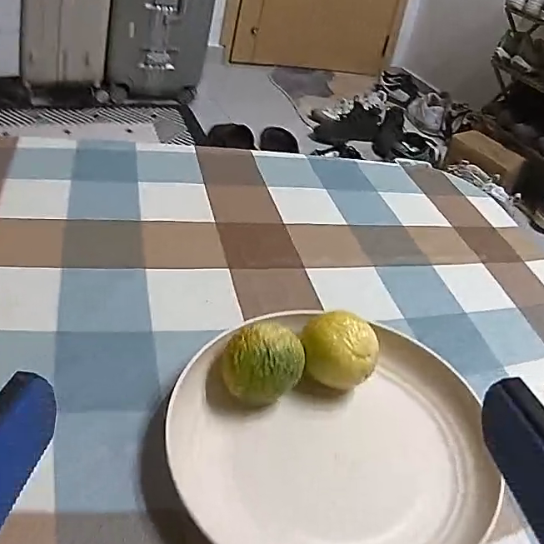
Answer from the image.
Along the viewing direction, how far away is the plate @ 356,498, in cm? 26 centimeters
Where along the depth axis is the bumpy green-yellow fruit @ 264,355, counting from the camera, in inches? 11 inches
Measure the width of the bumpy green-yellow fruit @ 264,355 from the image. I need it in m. 0.05 meters
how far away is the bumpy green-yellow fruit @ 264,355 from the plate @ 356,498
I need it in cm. 10 centimeters
